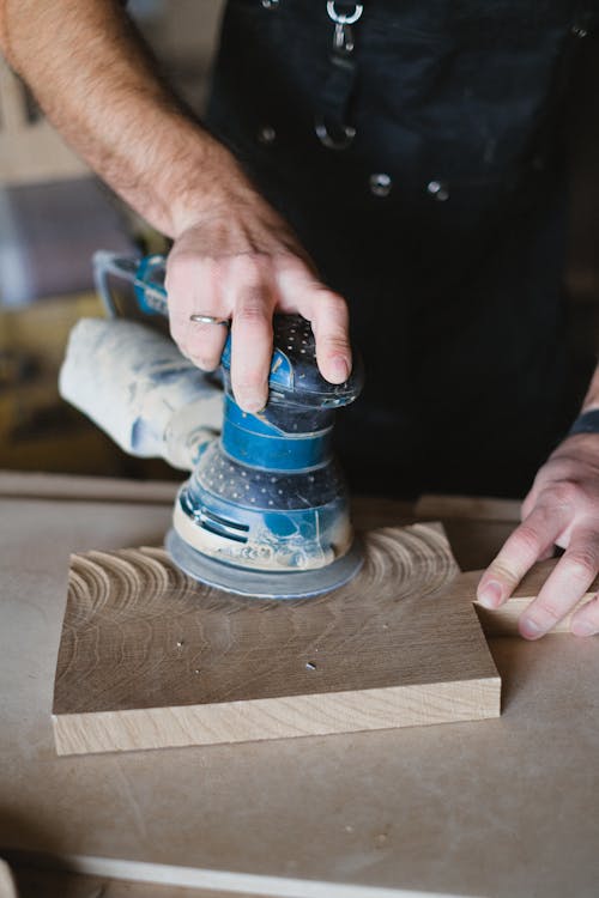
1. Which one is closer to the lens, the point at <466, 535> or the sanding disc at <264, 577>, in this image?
The sanding disc at <264, 577>.
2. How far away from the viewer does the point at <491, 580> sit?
Approx. 95.2 cm.
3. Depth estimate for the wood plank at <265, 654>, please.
Approx. 90.1 cm.
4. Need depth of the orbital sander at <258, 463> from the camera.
Approx. 94.3 cm.
